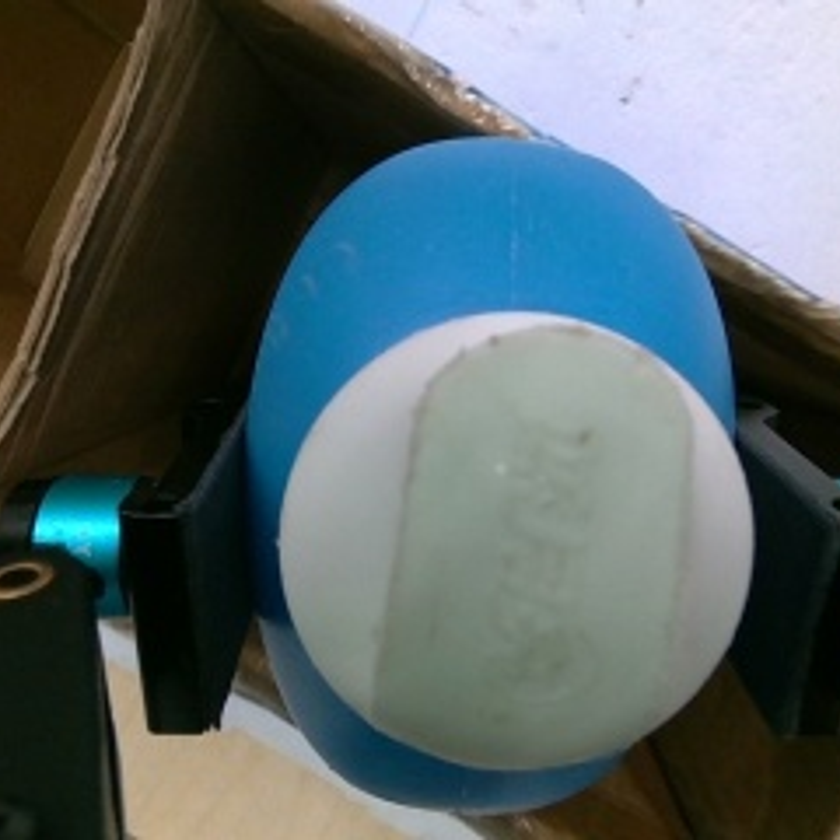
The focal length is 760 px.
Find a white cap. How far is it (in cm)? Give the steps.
Position in the image: (519, 516)
Edge pixels: (516, 313), (516, 768)
Apparent size = 768 − 313 = 455 px
Actual size ≈ 4.0 cm
Distance = focal length × actual size / apparent size = 760 × 4.0 / 455 = 6.7 cm
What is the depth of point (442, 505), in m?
0.063
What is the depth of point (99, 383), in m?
0.150
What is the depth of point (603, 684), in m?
0.066
